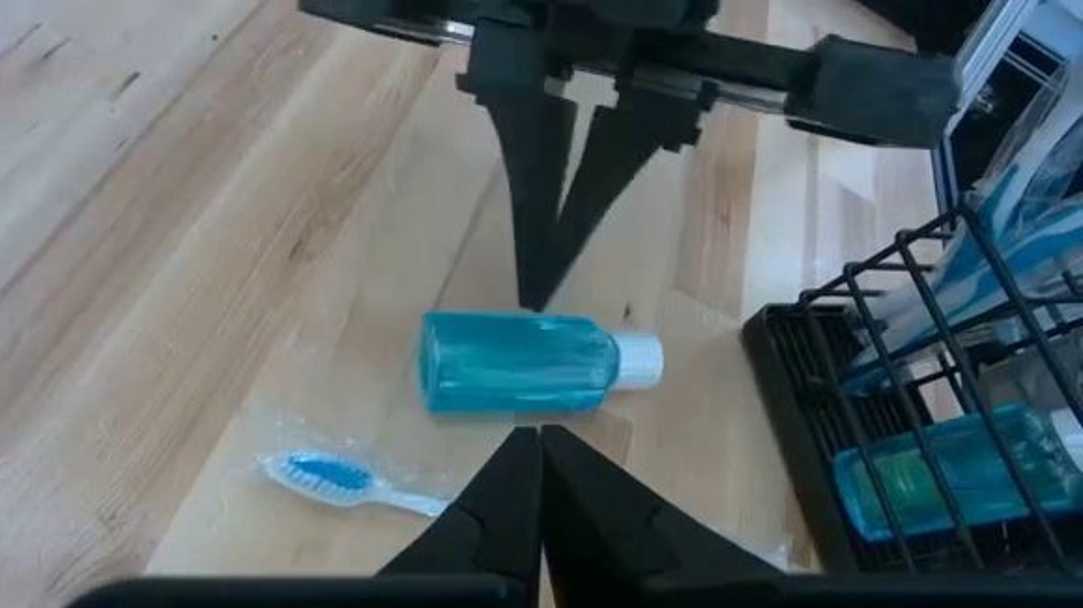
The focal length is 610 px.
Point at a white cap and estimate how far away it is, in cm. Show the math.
Location: (640, 348)
Opposite edges: (637, 333), (637, 388)
Apparent size = 388 - 333 = 55 px
True size ~ 2.1 cm
Depth = focal length * true size / apparent size = 610 * 2.1 / 55 = 23.3 cm
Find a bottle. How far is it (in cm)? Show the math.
Location: (507, 361)
Opposite edges: (541, 315), (541, 410)
Apparent size = 410 - 315 = 95 px
True size ~ 3.4 cm
Depth = focal length * true size / apparent size = 610 * 3.4 / 95 = 21.8 cm
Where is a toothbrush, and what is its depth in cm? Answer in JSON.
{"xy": [328, 477], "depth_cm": 17.4}
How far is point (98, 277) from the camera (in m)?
0.191
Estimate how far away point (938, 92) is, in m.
0.142
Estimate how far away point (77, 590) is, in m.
0.157
